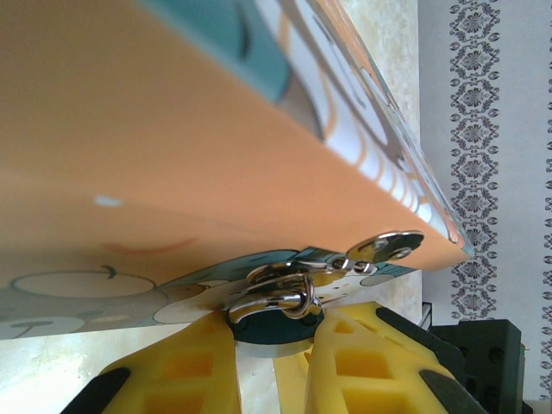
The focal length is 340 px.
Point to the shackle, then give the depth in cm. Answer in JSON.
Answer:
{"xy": [280, 293], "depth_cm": 7.7}

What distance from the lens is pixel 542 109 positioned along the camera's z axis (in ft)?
1.69

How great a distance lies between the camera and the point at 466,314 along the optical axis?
613 mm

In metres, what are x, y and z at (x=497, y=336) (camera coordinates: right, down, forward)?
(0.098, 0.055, 0.145)

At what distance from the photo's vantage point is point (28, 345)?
0.12 metres

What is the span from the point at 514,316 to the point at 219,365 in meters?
0.68

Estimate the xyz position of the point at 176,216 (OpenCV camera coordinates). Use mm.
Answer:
(-13, 1, 46)

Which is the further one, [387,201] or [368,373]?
[368,373]

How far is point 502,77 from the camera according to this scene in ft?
1.76

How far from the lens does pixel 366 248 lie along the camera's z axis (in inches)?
2.71

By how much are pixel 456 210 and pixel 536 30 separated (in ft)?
0.97

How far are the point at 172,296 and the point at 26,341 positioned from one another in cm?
7.2

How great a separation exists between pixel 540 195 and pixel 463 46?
0.27 metres

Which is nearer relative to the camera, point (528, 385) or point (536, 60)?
point (536, 60)

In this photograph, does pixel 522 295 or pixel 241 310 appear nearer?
pixel 241 310

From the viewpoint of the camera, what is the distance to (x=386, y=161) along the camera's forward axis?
50mm

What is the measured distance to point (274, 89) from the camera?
32 mm

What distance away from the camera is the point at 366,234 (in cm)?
6.1
